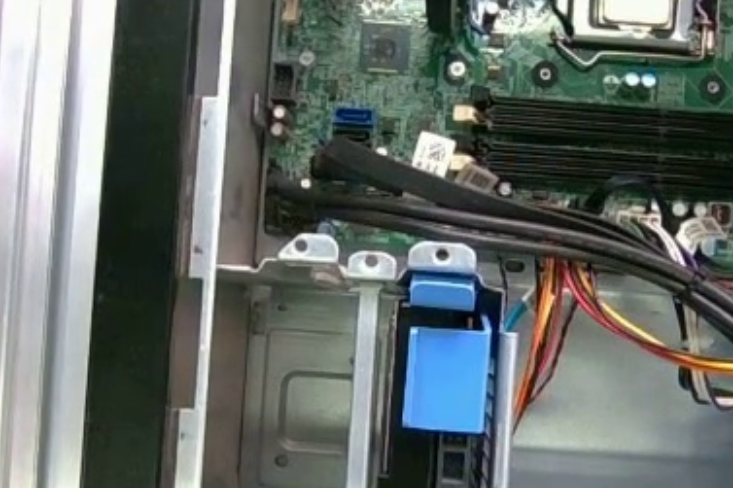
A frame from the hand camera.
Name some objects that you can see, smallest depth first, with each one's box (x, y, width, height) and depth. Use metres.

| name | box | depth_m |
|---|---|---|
| blue plastic latch | [408, 272, 68, 39] | 0.191 |
| blue plastic latch | [402, 319, 90, 115] | 0.196 |

